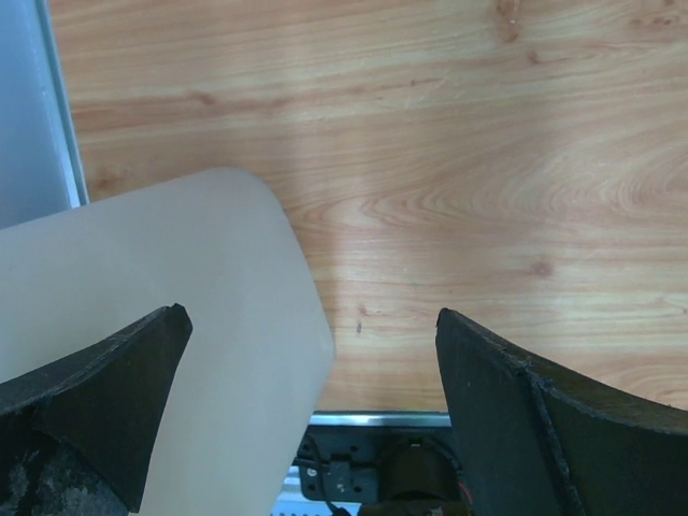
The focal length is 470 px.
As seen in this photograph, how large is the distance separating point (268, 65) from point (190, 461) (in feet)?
0.86

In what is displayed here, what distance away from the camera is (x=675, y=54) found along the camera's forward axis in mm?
298

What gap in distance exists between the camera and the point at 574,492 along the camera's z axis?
75 mm

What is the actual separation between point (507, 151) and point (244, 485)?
26.2 cm

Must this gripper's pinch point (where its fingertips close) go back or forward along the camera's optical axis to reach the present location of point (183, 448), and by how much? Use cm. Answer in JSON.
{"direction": "forward", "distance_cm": 2.9}

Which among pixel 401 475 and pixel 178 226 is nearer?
pixel 178 226

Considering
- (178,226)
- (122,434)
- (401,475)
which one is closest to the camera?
(122,434)

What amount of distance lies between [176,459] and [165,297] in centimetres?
6.7

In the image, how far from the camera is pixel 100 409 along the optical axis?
8.8 centimetres

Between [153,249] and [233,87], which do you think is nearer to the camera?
[153,249]

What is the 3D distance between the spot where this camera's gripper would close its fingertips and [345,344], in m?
0.23

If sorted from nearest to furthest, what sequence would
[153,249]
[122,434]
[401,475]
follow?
1. [122,434]
2. [153,249]
3. [401,475]

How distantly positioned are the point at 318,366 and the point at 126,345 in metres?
0.25

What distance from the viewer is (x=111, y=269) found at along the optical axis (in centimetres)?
18.0

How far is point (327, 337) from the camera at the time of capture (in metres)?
0.36

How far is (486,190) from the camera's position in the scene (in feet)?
1.09

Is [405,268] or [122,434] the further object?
[405,268]

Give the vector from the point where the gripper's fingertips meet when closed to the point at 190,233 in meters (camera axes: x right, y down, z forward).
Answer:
(-0.068, -0.032, 0.091)

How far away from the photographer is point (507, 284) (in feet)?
1.14

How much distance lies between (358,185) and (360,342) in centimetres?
12.4

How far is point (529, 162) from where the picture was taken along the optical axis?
0.32 meters

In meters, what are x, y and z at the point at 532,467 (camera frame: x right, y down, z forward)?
(0.035, 0.039, 0.088)

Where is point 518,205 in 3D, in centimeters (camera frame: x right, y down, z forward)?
(12.1, -3.6, 33.1)

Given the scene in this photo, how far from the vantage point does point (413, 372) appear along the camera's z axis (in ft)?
1.22

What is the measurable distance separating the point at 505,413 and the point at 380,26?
11.14 inches

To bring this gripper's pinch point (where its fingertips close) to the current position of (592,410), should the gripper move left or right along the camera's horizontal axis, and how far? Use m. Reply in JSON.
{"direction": "right", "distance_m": 0.051}

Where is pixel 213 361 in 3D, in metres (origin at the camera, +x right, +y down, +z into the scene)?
(-0.061, 0.049, 0.214)
